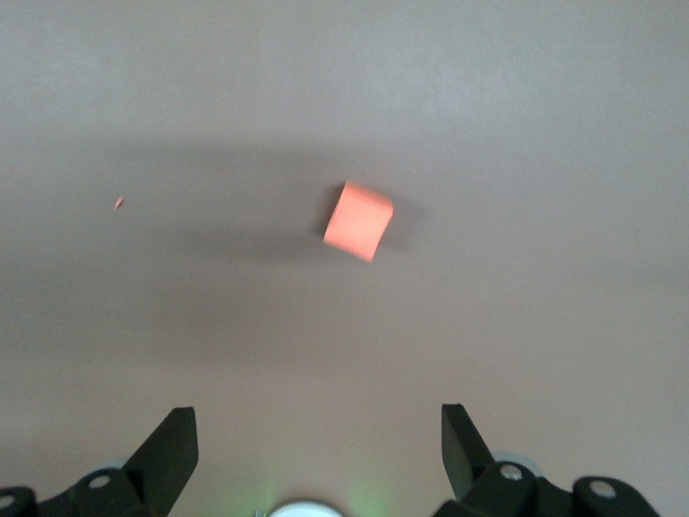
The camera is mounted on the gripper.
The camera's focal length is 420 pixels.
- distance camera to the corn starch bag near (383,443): corn starch bag not visible
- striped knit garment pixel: can't see any striped knit garment
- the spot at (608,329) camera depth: 21.7 inches
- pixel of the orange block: (359,221)
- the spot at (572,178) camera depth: 19.3 inches
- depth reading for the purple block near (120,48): no purple block visible
